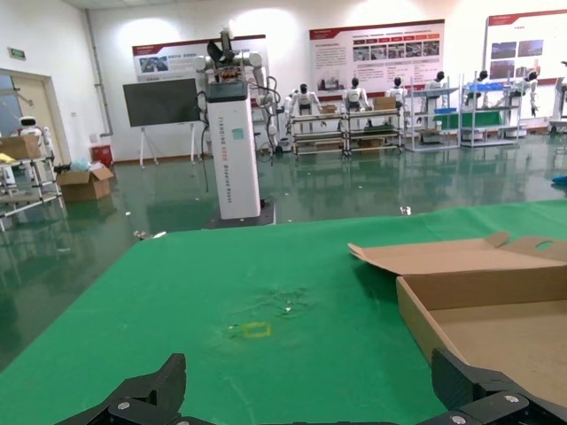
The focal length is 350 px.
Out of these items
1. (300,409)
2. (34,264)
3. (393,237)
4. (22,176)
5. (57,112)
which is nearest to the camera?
(300,409)

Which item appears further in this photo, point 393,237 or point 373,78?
point 373,78

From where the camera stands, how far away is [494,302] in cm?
50.2

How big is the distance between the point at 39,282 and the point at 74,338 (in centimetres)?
260.0

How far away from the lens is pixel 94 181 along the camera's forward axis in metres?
4.856

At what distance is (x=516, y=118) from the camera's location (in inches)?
230.92

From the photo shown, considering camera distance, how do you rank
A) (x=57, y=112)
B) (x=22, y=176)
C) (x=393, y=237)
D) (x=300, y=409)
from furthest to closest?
(x=57, y=112), (x=22, y=176), (x=393, y=237), (x=300, y=409)

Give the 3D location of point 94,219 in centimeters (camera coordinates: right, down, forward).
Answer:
(-210.6, 9.4, 389.6)

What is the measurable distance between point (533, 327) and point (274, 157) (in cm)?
563.9

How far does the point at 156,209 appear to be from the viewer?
4080 mm

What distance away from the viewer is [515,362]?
15.44 inches

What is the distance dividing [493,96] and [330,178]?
3.540 m

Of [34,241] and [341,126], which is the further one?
[341,126]

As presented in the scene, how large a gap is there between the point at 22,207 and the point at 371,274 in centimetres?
524.6

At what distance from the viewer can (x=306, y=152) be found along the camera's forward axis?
597.7cm

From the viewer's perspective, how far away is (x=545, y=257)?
58.5 centimetres

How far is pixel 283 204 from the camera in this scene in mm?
3697

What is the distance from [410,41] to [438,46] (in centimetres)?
52.8

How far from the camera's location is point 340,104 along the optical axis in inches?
257.12

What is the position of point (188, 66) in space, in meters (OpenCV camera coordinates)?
(-1.723, -2.673, 6.421)

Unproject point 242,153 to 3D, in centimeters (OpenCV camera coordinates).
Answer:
(-31.1, -45.8, 279.1)

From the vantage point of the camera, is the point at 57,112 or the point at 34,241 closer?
the point at 34,241

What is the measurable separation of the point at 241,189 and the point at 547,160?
431.3 cm
